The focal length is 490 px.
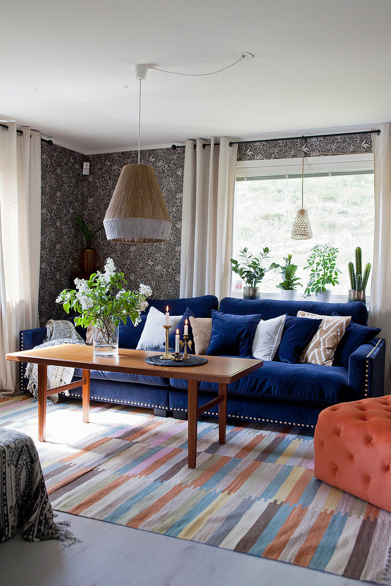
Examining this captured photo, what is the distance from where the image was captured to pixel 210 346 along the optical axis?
413 centimetres

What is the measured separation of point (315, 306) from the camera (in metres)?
4.36

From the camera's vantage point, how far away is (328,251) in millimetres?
4844

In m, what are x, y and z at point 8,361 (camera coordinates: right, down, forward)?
(-1.72, 0.64, 4.56)

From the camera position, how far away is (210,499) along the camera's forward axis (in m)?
2.47

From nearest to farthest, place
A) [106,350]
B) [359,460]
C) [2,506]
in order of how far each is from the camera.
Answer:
[2,506]
[359,460]
[106,350]

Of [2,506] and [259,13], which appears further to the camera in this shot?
[259,13]

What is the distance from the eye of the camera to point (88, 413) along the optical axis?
3.71m

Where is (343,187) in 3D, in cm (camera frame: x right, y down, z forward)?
(145, -104, 484)

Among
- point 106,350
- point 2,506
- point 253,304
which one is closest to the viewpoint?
point 2,506

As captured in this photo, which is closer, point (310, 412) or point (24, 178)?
point (310, 412)

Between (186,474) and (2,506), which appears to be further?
(186,474)

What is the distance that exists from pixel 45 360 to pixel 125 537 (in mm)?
1380

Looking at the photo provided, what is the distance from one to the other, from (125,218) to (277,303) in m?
1.98

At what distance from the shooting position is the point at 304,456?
310cm

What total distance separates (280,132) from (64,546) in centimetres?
413

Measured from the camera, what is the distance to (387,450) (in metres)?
2.31

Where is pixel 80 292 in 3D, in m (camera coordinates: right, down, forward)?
(-0.76, -0.01, 3.26)

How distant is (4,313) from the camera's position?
4.52 m

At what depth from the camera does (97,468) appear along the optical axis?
2.82 metres

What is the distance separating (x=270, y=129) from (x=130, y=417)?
3.00m

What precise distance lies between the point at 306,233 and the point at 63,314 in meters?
2.76

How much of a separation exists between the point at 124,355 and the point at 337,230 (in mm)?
2627
